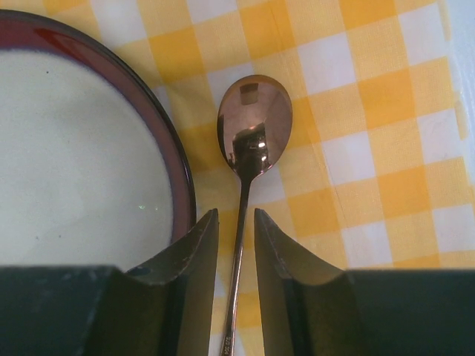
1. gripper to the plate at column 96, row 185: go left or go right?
Left, that's it.
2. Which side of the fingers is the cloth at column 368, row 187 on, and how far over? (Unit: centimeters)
7.2 cm to the right to line up with the cloth at column 368, row 187.
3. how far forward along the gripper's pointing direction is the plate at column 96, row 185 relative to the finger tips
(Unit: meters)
The plate at column 96, row 185: 0.023 m.
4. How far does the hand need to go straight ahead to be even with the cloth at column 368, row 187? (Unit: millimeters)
17 mm in the pointing direction.
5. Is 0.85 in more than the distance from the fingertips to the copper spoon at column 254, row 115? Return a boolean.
False
